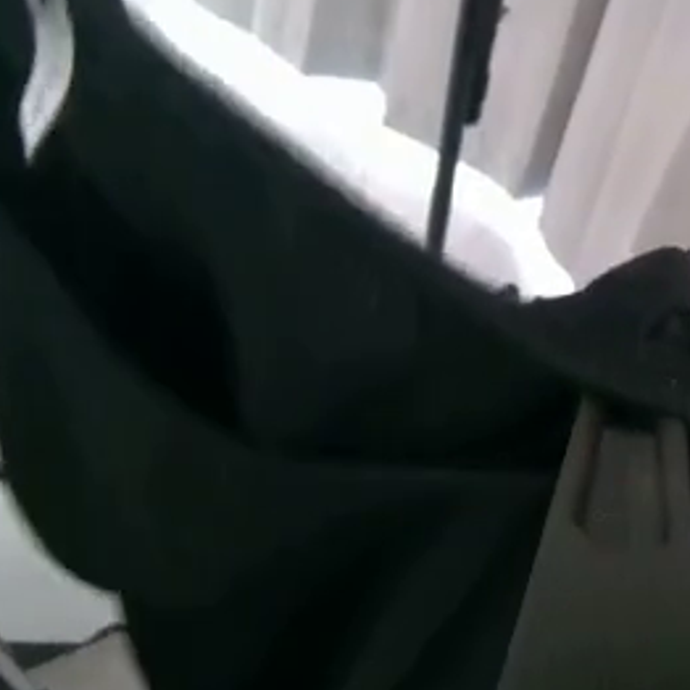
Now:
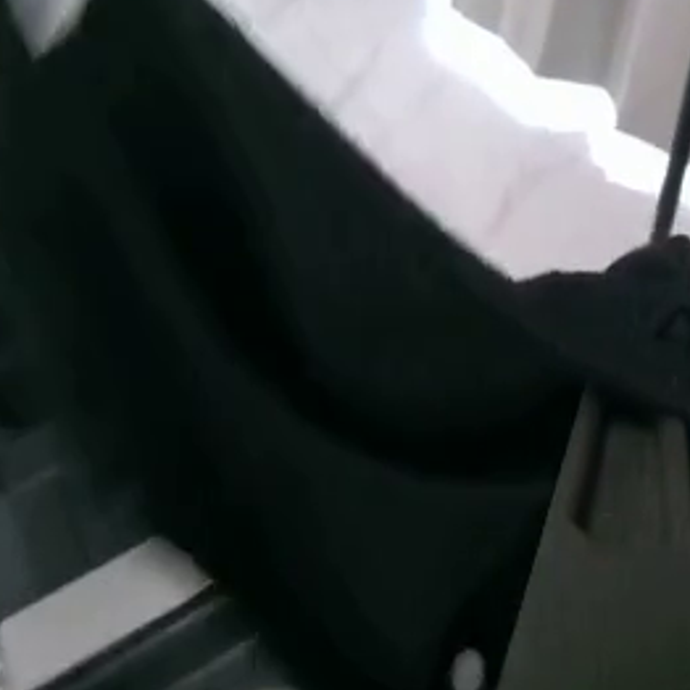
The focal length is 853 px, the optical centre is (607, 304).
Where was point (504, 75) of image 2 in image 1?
[260, 72]
